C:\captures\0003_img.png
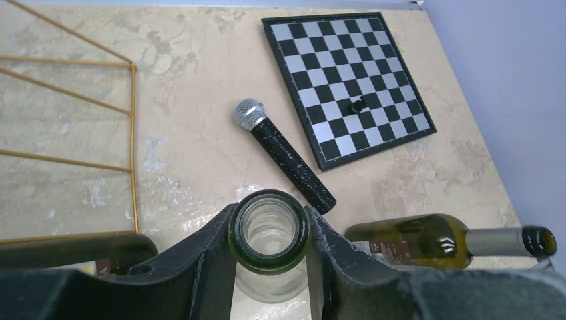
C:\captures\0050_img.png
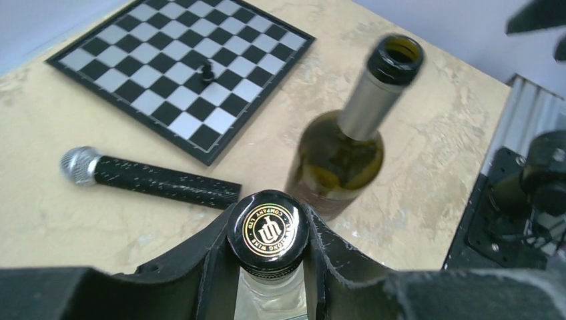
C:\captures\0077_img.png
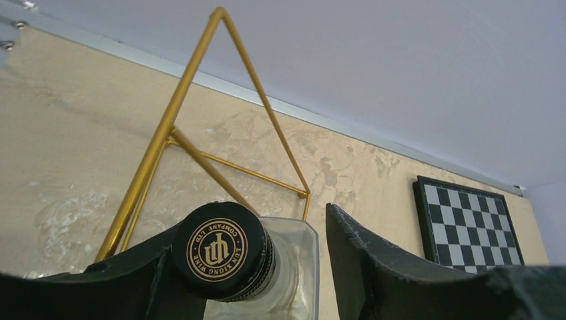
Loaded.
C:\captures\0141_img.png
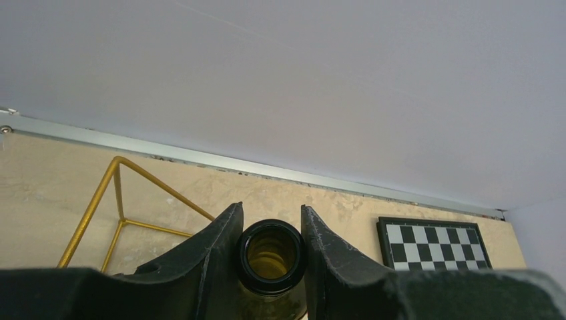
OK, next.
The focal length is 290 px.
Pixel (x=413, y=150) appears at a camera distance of five hundred five millimetres.
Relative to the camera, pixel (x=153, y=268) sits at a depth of seventy-one millimetres.
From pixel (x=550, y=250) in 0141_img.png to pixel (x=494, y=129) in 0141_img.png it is five hundred thirty-three millimetres.
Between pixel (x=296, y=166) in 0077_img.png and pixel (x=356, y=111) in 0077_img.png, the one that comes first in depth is pixel (x=296, y=166) in 0077_img.png.
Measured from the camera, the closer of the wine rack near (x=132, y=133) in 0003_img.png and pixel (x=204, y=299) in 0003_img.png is pixel (x=204, y=299) in 0003_img.png.
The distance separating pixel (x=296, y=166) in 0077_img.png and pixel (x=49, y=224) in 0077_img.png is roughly two hundred eighty millimetres.
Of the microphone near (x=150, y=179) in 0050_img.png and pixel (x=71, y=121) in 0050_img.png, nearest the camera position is the microphone near (x=150, y=179) in 0050_img.png.
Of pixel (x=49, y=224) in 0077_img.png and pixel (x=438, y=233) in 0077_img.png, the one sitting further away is pixel (x=438, y=233) in 0077_img.png.
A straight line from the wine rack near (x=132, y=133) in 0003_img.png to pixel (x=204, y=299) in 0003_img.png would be four hundred nine millimetres long.
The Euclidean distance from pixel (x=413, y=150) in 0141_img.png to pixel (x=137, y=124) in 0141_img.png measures four hundred fifty-two millimetres.
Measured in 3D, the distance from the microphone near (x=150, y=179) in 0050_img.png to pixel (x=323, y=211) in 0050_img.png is two hundred twenty-five millimetres.
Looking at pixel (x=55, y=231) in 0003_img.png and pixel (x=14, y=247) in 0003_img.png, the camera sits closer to pixel (x=14, y=247) in 0003_img.png.
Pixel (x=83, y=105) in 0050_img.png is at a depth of four hundred thirty-seven millimetres.
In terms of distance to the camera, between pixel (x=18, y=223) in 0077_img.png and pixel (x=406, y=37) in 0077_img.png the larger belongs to pixel (x=406, y=37) in 0077_img.png.
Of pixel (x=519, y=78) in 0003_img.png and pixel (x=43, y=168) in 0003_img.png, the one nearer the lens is pixel (x=43, y=168) in 0003_img.png.
